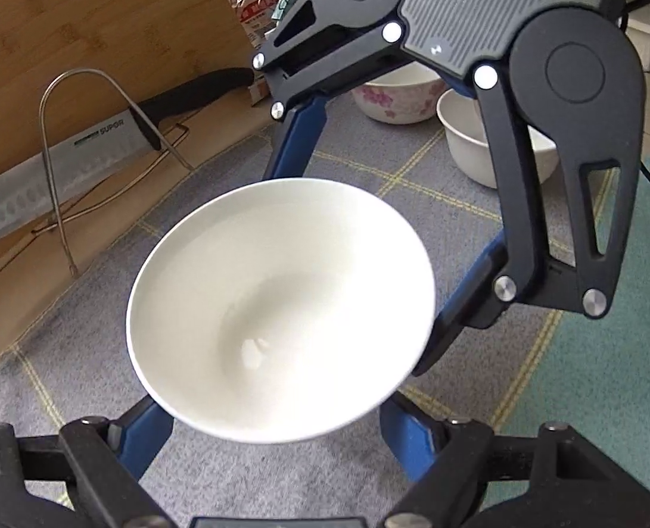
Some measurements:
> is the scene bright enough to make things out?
yes, it's well lit
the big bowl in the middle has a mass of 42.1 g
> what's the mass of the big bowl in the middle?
42.1 g
> Quick one: the spot at pixel (485, 380) or the spot at pixel (638, 157), which is farther out from the camera?
the spot at pixel (485, 380)
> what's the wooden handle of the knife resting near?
the knife's handle is actually black, not wooden, and it's near a bent metal wire stand.
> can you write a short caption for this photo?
a robot's grippers hold a plain bowl above a patterned cloth, with a knife off to the side.
